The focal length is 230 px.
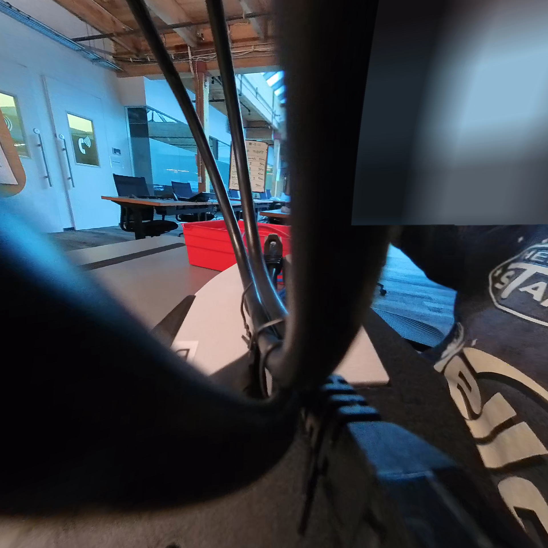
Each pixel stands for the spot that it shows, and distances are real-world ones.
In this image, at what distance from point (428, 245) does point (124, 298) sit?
460mm

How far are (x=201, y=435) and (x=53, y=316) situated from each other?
0.119 feet

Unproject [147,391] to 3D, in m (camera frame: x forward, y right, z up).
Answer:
(0.049, -0.027, -0.025)

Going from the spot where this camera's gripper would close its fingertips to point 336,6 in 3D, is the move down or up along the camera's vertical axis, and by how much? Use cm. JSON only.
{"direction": "up", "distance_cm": 2.2}

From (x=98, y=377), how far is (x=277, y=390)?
39 millimetres

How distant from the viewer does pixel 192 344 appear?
0.07 metres

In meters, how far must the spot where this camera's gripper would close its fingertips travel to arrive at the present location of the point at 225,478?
0.11

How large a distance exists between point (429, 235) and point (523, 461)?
227 millimetres

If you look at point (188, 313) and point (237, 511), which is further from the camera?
point (188, 313)

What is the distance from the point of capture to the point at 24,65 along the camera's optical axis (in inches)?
130.59

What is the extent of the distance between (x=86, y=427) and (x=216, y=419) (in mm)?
24

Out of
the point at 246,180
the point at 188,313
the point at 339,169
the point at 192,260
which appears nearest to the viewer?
the point at 339,169

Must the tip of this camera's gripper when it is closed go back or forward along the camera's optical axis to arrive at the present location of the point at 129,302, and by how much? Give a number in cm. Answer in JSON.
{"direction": "forward", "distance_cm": 22.4}

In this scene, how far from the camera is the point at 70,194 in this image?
13.527 ft

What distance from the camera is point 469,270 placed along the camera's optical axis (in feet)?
0.81

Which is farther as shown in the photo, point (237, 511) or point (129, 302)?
point (129, 302)

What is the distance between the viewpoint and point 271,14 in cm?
349.1

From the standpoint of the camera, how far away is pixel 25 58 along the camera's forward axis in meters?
3.32

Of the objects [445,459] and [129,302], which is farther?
[129,302]

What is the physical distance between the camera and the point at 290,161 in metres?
0.03

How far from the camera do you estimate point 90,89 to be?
4.16 meters

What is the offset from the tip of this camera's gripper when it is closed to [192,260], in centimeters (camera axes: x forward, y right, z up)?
(42.3, -20.0, 2.4)

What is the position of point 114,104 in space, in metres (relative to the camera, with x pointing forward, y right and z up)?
(4.592, -3.189, 3.378)

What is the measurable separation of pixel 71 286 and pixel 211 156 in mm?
91

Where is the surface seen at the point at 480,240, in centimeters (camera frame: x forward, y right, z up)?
(24.4, 21.9, 3.6)

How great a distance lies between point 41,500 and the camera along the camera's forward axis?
0.132 ft

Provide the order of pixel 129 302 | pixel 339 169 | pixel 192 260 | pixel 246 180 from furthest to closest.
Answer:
pixel 192 260 > pixel 129 302 > pixel 246 180 > pixel 339 169
